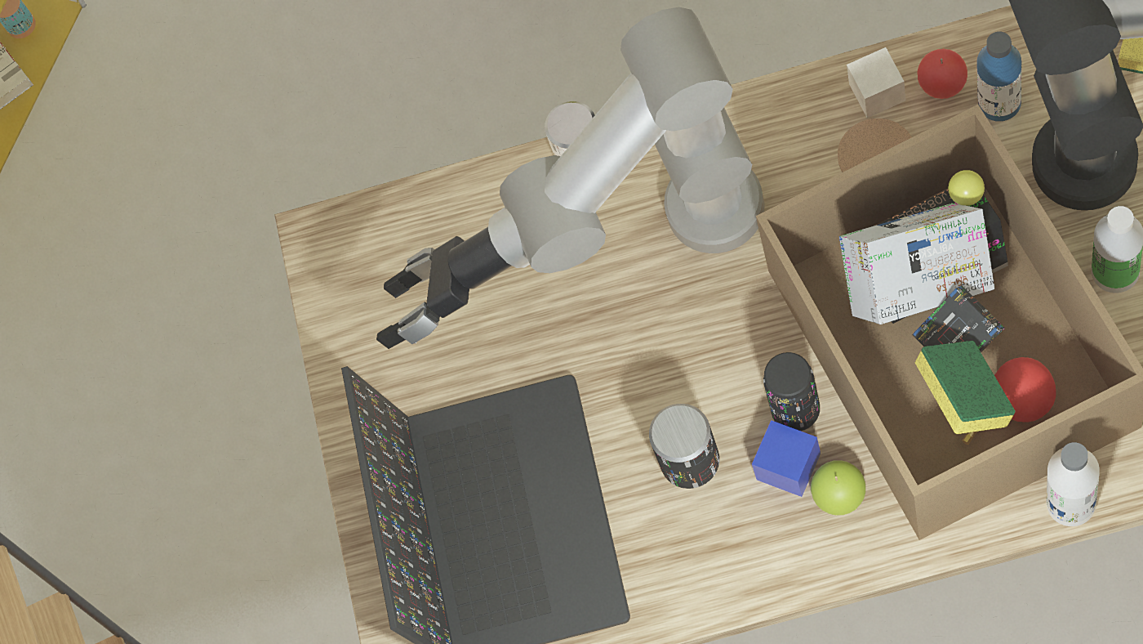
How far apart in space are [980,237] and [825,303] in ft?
0.792

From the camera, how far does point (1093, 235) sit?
3.085 m

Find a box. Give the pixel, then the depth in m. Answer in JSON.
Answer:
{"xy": [959, 322], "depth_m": 2.930}

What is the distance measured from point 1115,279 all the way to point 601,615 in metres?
0.744

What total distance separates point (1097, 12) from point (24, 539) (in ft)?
7.248

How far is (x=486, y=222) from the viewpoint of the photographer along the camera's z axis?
127.13 inches

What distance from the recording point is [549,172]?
291.5cm

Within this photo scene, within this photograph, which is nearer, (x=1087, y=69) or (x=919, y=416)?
(x=1087, y=69)

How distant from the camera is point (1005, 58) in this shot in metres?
3.039

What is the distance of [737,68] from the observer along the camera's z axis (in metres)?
4.275

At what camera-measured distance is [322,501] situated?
161.46 inches

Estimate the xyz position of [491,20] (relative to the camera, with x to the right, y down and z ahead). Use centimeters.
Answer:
(-14.1, -53.3, 439.0)

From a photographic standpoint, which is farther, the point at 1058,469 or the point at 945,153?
the point at 945,153

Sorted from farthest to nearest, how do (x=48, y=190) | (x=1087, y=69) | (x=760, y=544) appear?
(x=48, y=190) > (x=760, y=544) > (x=1087, y=69)

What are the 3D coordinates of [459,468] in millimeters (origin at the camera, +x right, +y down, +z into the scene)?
(-140, 182, 3094)

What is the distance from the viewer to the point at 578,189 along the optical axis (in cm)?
288.0

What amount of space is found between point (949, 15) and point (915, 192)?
1.216 meters

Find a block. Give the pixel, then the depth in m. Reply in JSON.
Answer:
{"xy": [876, 82], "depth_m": 3.152}

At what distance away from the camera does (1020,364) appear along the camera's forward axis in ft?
9.687
